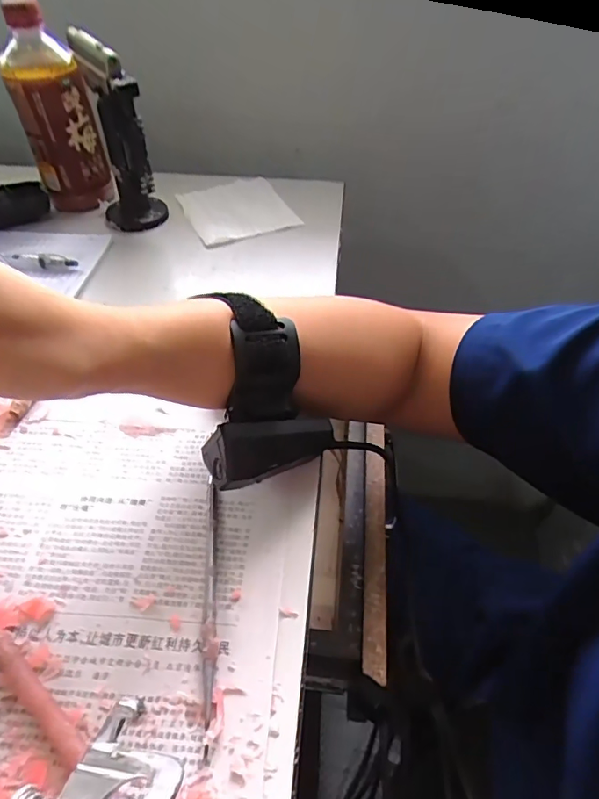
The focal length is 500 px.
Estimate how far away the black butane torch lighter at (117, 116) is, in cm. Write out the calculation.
Edge pixels: (83, 29), (128, 232)
Physical span ≈ 19.1 cm
Span in pixels = √((128 − 83)² + (232 − 29)²) = 208 px
Depth = focal length × physical span / span in pixels = 500 × 19.1 / 208 = 45.9 cm
